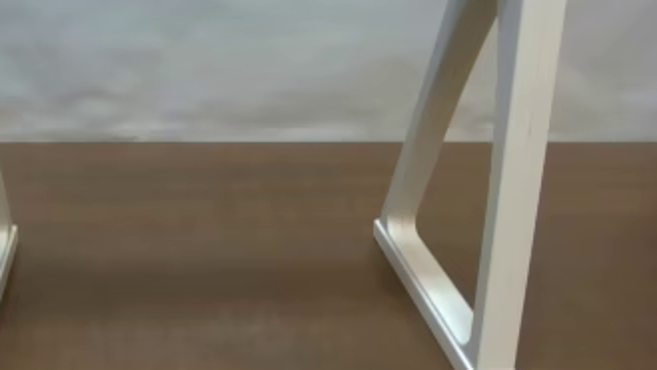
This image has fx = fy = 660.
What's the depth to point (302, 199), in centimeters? Point (302, 199) is at a depth of 54.2 centimeters.
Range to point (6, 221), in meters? The camera is separated from point (6, 221) by 0.409 meters.
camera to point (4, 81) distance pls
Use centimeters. Measured from the camera, point (4, 81) is 55.6 centimeters away.
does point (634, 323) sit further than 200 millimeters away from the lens yes
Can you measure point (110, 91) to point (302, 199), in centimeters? Measured point to point, point (110, 91) and point (302, 199) are 20.6 centimeters apart.
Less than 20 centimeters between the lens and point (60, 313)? no
